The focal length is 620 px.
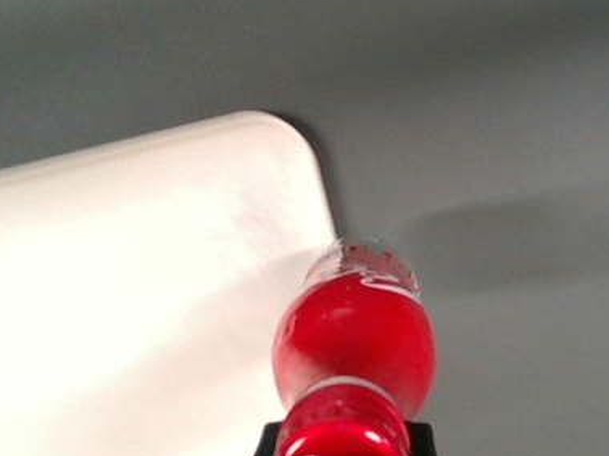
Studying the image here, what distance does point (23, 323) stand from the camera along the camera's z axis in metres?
0.396

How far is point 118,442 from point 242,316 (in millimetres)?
117

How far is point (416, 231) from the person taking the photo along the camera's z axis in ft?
1.182

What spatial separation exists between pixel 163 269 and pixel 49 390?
109 millimetres

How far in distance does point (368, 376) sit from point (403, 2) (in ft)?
0.798

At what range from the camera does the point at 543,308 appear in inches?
14.20

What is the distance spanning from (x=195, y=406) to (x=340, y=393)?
0.939 feet

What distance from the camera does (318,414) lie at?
12.3 cm

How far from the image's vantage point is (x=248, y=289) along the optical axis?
0.377 m

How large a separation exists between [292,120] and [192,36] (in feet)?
0.231

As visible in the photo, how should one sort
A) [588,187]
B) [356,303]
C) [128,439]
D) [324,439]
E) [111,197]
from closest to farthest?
1. [324,439]
2. [356,303]
3. [588,187]
4. [111,197]
5. [128,439]

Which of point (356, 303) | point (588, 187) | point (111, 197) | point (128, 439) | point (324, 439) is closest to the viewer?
point (324, 439)

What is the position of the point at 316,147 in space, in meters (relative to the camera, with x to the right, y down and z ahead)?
(0.008, -0.046, 0.357)

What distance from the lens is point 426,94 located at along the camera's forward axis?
34.5 cm

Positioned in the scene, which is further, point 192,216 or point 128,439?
point 128,439

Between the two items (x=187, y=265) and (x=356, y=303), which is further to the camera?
(x=187, y=265)

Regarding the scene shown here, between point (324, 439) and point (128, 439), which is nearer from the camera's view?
point (324, 439)

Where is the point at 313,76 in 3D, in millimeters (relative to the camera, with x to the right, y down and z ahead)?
(6, -84, 351)

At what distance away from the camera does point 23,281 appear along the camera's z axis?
39.1 centimetres

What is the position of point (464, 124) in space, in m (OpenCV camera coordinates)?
(0.091, -0.059, 0.346)

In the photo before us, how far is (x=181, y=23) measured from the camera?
0.353m

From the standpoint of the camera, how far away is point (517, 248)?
356mm

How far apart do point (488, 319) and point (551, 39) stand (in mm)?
166
